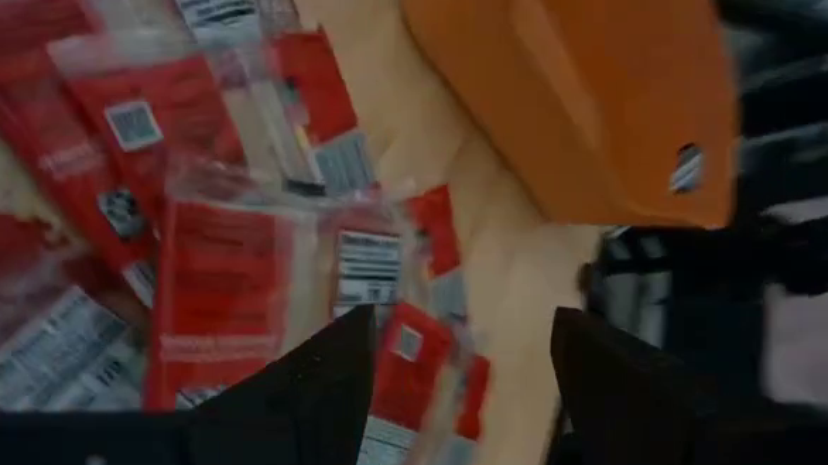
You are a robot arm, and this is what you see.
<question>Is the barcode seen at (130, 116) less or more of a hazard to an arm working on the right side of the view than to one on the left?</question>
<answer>less</answer>
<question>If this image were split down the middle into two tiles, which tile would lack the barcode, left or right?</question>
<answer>right</answer>
